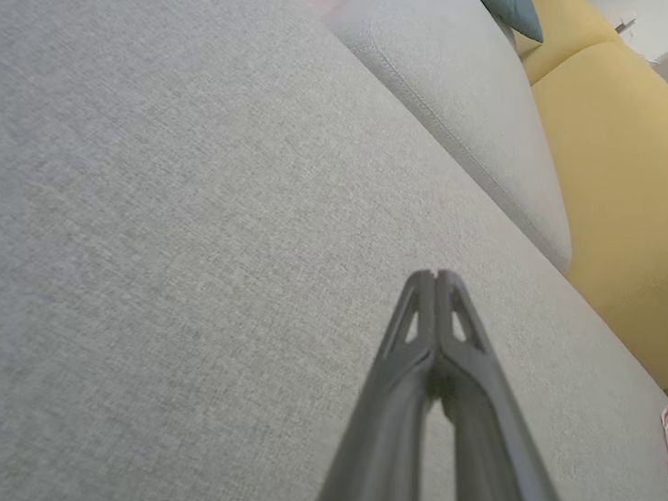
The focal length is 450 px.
Input: Is point (20,97) more distant from the camera than 10 centimetres? Answer yes or no.
Output: Yes
Input: Next, the distance between point (20,97) and point (172,118). Report lengths in centimeters.
Output: 5.5 centimetres
Input: Can you tell me which is farther away, point (492,192) or point (633,18)?
Output: Point (633,18)
Input: I want to know how far point (303,420) is from the camera. Report lengths in centimeters.
Output: 18.7 centimetres
Input: how far away is point (210,468) from the camera in this shot
Report lengths in centimeters.
Output: 16.2 centimetres
Input: ok so point (117,225) and point (172,118), which one is further away from the camera in this shot
Output: Point (172,118)
Input: Measure how far point (492,192) and point (303,420) are from each other. Report lengths in centimeters.
Output: 55.6 centimetres
